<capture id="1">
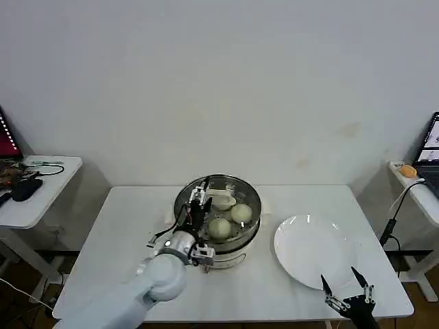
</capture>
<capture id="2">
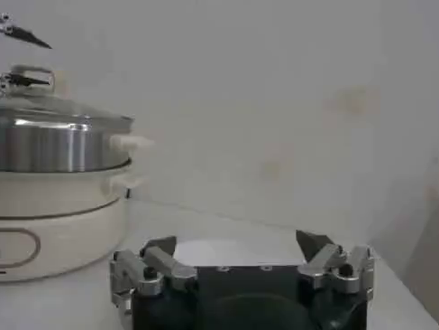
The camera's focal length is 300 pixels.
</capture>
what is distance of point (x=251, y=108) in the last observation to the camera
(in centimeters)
70.7
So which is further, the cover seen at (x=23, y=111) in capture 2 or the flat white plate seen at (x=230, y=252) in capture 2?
flat white plate
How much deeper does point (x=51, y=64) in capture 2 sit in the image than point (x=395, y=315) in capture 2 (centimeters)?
35.7
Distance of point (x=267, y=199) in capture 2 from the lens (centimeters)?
73.5
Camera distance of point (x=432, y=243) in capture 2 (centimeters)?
66.9
